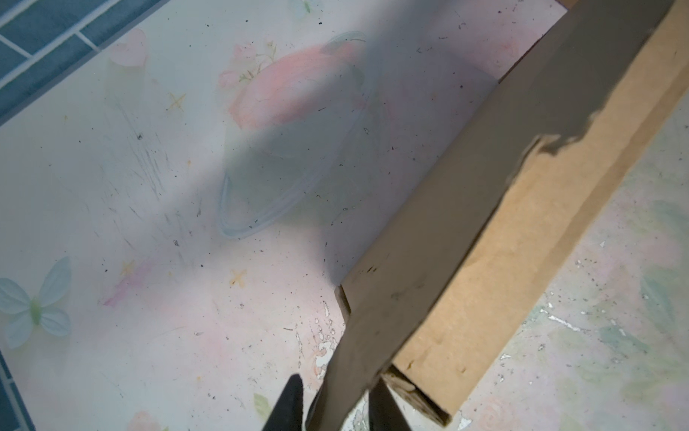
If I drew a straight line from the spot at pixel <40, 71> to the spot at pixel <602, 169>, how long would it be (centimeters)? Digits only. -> 59.6
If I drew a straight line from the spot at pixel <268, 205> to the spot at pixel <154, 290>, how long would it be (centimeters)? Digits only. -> 16.4
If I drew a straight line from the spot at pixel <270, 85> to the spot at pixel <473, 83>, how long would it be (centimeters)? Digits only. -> 23.9
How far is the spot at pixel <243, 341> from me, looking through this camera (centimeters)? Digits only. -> 26.9
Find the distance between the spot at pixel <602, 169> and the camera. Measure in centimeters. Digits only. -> 12.3
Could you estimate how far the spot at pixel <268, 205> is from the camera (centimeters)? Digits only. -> 29.4
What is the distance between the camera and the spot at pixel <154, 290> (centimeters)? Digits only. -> 28.1
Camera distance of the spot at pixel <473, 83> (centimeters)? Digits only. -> 31.1
